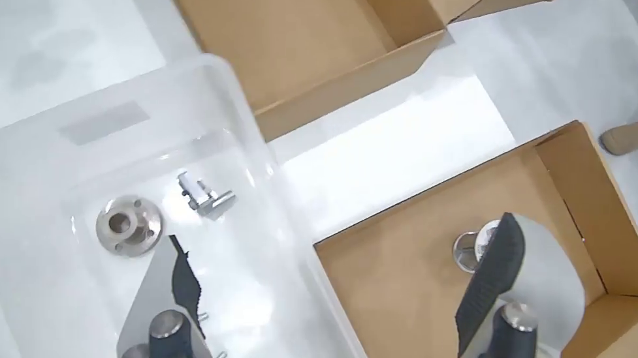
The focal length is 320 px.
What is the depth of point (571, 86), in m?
1.160
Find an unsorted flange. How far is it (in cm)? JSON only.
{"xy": [130, 223], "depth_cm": 27.3}
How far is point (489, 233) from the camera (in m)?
0.301
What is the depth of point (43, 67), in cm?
28.9
